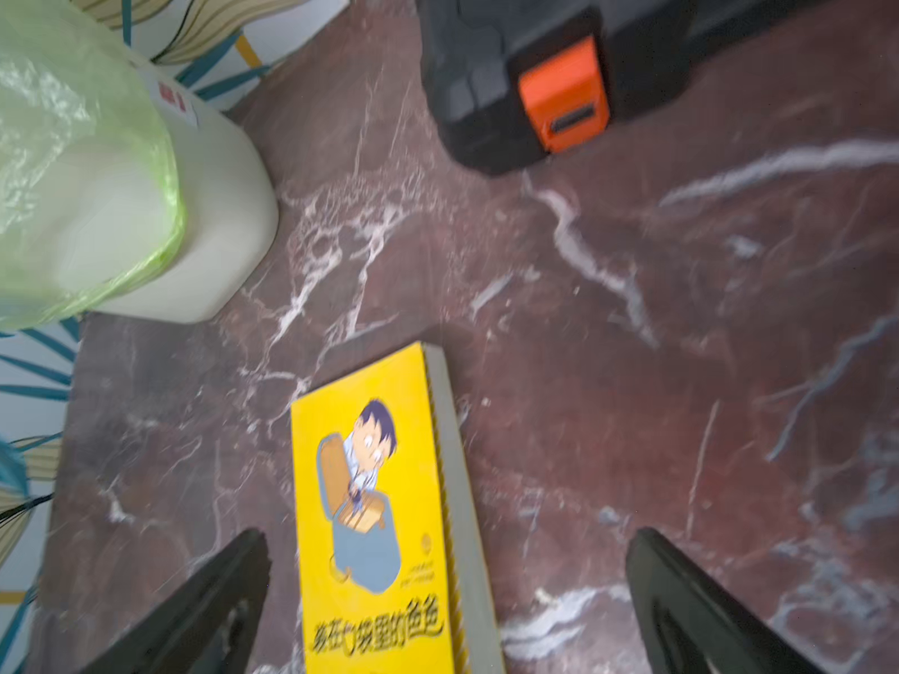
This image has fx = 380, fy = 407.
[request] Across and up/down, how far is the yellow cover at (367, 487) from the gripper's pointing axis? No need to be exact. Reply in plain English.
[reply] The sideways and vertical offset from the gripper's axis to the yellow cover at (367, 487) is 0.05 m left and 0.11 m down.
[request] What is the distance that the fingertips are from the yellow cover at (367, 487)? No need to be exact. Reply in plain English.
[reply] The distance from the fingertips to the yellow cover is 0.16 m.
